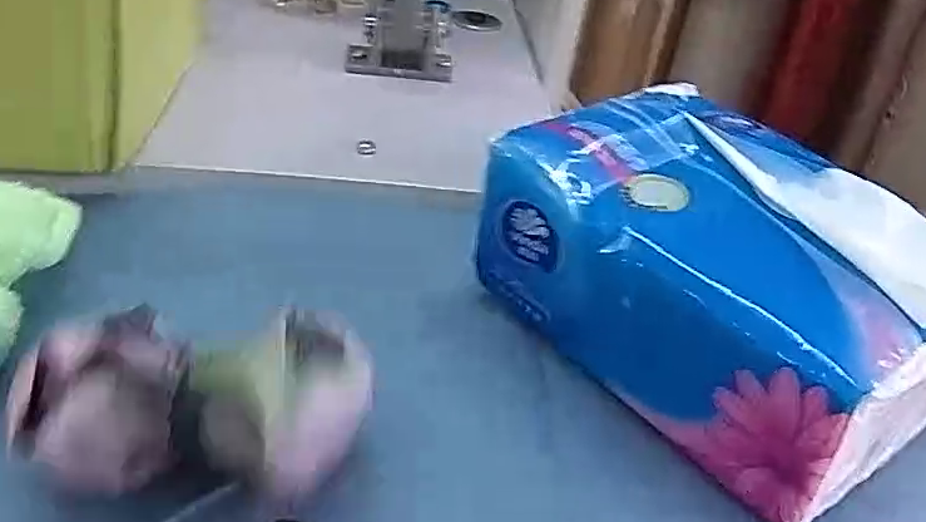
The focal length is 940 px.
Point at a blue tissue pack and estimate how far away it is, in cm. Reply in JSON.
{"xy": [756, 298], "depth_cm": 22.9}
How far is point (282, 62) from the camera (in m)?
0.393
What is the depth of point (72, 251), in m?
0.278
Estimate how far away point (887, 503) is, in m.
0.261
